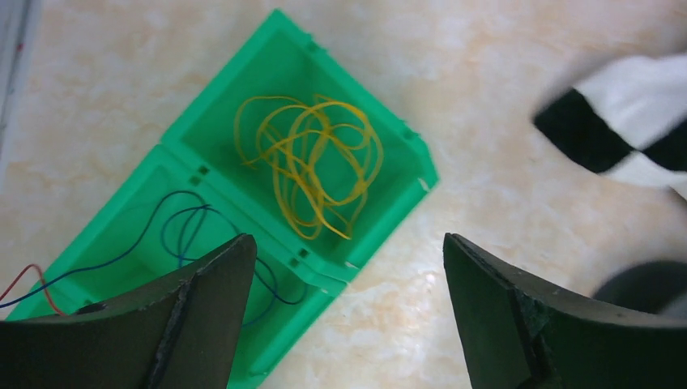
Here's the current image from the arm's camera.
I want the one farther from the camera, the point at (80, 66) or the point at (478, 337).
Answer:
point at (80, 66)
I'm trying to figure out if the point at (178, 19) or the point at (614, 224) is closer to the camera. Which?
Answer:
point at (178, 19)
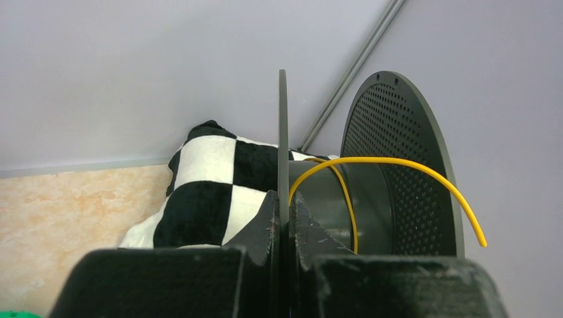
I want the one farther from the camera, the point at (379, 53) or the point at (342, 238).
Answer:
point at (379, 53)
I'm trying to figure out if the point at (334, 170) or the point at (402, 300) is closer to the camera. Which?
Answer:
point at (402, 300)
